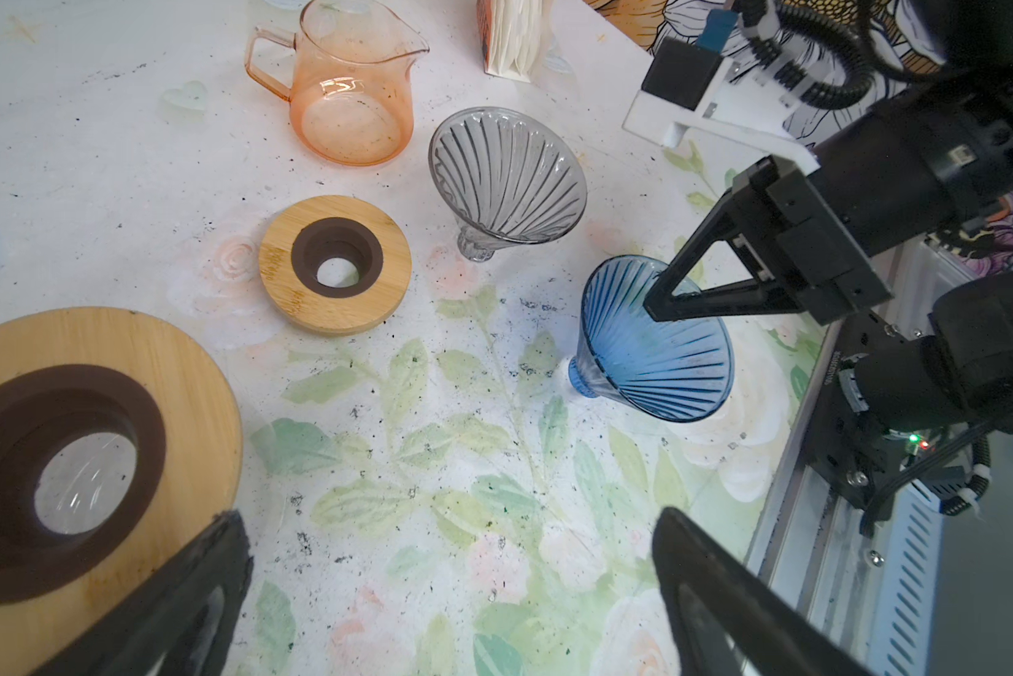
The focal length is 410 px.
If only the left half of the picture were kept, would the round wooden collar located at (x=322, y=228) be cropped out? no
Does the brown handle located at (x=265, y=81) appear somewhere other than right of the photo's centre? yes
